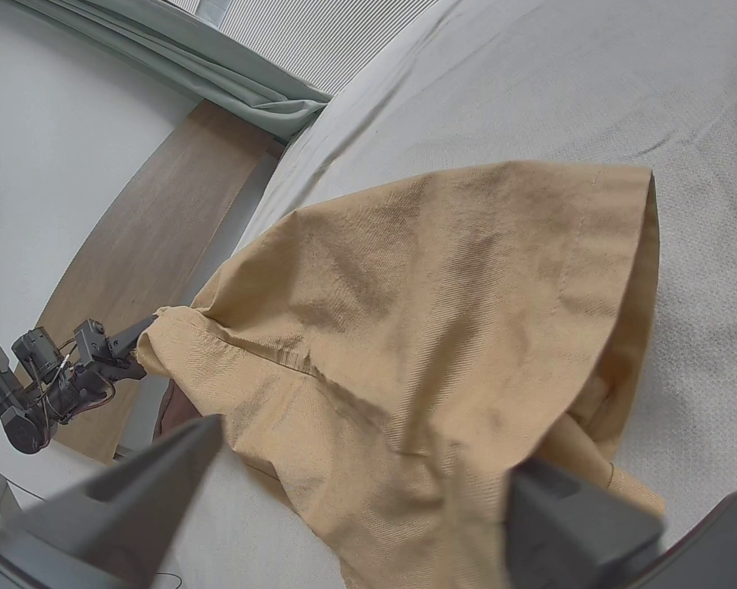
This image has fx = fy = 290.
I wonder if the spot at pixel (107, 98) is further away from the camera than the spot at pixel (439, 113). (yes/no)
Yes
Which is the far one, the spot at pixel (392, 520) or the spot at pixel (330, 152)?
spot at pixel (330, 152)
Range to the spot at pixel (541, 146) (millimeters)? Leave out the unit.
178
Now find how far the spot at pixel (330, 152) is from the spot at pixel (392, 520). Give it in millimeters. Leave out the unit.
647
